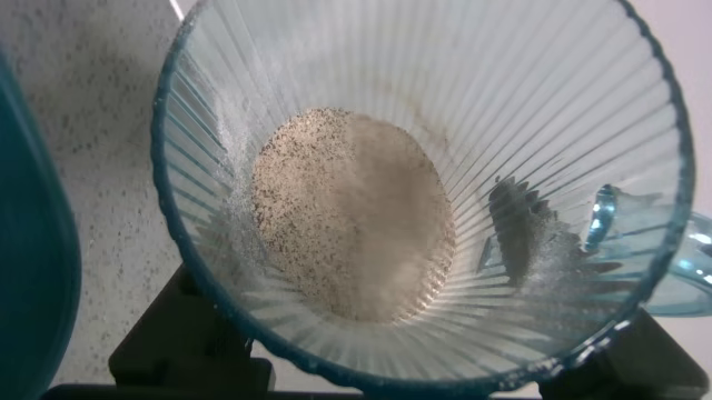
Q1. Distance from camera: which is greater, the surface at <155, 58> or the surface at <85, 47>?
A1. the surface at <155, 58>

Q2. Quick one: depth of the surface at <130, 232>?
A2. about 24 centimetres

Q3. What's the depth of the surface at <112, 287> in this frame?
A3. about 23 centimetres

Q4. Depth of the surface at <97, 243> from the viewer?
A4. about 22 centimetres

